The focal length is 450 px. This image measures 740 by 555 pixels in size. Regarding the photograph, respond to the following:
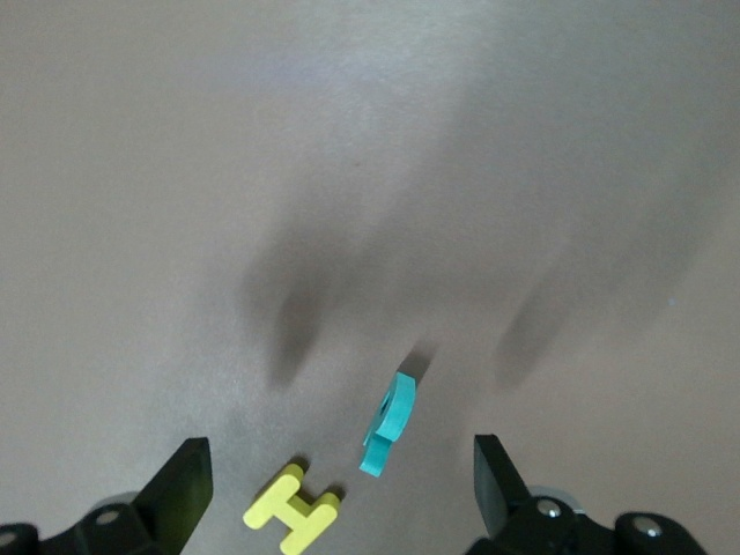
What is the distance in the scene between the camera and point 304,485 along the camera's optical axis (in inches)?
7.56

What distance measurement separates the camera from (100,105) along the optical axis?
0.540ft

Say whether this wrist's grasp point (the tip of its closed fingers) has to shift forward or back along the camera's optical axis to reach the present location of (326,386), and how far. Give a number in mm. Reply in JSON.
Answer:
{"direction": "forward", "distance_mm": 19}

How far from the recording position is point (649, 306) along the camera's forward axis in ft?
0.567

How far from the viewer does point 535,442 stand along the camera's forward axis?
0.185 m

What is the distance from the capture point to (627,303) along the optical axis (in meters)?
0.173

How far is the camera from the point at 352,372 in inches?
7.15

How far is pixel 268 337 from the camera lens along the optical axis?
18.0cm

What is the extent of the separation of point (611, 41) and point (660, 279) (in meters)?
0.089

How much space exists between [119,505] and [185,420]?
0.082 meters

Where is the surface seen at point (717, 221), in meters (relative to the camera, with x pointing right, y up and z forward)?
(0.129, 0.022, 0.166)

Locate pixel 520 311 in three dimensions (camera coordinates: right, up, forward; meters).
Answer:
(0.058, -0.013, 0.175)

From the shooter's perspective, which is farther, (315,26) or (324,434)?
(324,434)

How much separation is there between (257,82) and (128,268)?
0.088 meters

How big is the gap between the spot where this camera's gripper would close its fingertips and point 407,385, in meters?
0.031

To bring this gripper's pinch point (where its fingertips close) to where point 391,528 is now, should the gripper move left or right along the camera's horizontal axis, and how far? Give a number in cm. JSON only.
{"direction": "right", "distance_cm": 1.9}

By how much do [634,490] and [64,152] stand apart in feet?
0.878

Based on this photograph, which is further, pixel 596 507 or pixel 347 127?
pixel 596 507

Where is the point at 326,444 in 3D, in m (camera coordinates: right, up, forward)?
(-0.019, -0.070, 0.188)

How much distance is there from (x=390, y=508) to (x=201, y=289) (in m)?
0.122

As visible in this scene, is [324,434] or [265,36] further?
[324,434]

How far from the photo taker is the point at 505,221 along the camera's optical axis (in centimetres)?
16.8

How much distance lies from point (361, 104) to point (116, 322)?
130mm

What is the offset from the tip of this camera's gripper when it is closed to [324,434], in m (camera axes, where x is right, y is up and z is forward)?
(-0.009, -0.005, 0.023)

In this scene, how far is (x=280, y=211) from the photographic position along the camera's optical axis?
170mm
